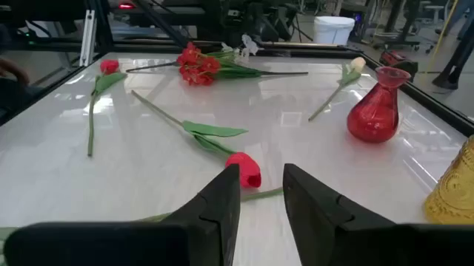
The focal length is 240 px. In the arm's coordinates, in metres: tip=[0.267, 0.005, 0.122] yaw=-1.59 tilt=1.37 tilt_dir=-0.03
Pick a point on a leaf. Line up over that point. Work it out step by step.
Leaf: at (208, 130)
Spot straight below the gripper: below the picture
Error right in the picture: about -0.053 m
Error up in the picture: about 0.203 m
Picture right, in the arm's axes = (cos(yaw), sin(yaw)) = (cos(-1.59), sin(-1.59)) = (-0.019, -1.000)
Picture up, in the arm's axes = (-sin(yaw), cos(yaw)) = (1.000, -0.019)
Move = error right * picture right + error up * picture up = -0.053 * (-0.019, -1.000) + 0.203 * (1.000, -0.019) = (0.204, 0.049) m
New position = tip + move = (0.267, 0.005) + (0.204, 0.049) = (0.471, 0.054) m
Distance to move = sqrt(0.204^2 + 0.049^2) = 0.210 m
Already lined up (within 0.02 m)? 0.210 >= 0.02, so no
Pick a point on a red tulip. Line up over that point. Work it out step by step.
Red tulip: at (250, 177)
Spot straight below the gripper: below the picture
Error right in the picture: about 0.004 m
Error up in the picture: about 0.120 m
Picture right, in the arm's axes = (cos(yaw), sin(yaw)) = (cos(-1.59), sin(-1.59)) = (-0.019, -1.000)
Picture up, in the arm's axes = (-sin(yaw), cos(yaw)) = (1.000, -0.019)
Move = error right * picture right + error up * picture up = 0.004 * (-0.019, -1.000) + 0.120 * (1.000, -0.019) = (0.120, -0.006) m
New position = tip + move = (0.267, 0.005) + (0.120, -0.006) = (0.387, -0.001) m
Distance to move = sqrt(0.120^2 + (-0.006)^2) = 0.120 m
Already lined up (within 0.02 m)? 0.120 >= 0.02, so no
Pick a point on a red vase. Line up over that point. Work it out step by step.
Red vase: at (372, 117)
Spot straight below the gripper: below the picture
Error right in the picture: about 0.182 m
Error up in the picture: about 0.220 m
Picture right, in the arm's axes = (cos(yaw), sin(yaw)) = (cos(-1.59), sin(-1.59)) = (-0.019, -1.000)
Picture up, in the arm's axes = (-sin(yaw), cos(yaw)) = (1.000, -0.019)
Move = error right * picture right + error up * picture up = 0.182 * (-0.019, -1.000) + 0.220 * (1.000, -0.019) = (0.217, -0.186) m
New position = tip + move = (0.267, 0.005) + (0.217, -0.186) = (0.484, -0.181) m
Distance to move = sqrt(0.217^2 + (-0.186)^2) = 0.286 m
Already lined up (within 0.02 m)? 0.286 >= 0.02, so no
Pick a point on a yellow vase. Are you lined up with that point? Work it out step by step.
Yellow vase: at (449, 200)
Spot straight below the gripper: below the picture
Error right in the picture: about 0.198 m
Error up in the picture: about 0.081 m
Picture right, in the arm's axes = (cos(yaw), sin(yaw)) = (cos(-1.59), sin(-1.59)) = (-0.019, -1.000)
Picture up, in the arm's axes = (-sin(yaw), cos(yaw)) = (1.000, -0.019)
Move = error right * picture right + error up * picture up = 0.198 * (-0.019, -1.000) + 0.081 * (1.000, -0.019) = (0.077, -0.200) m
New position = tip + move = (0.267, 0.005) + (0.077, -0.200) = (0.344, -0.195) m
Distance to move = sqrt(0.077^2 + (-0.200)^2) = 0.214 m
Lined up (within 0.02 m)? 0.214 >= 0.02, so no
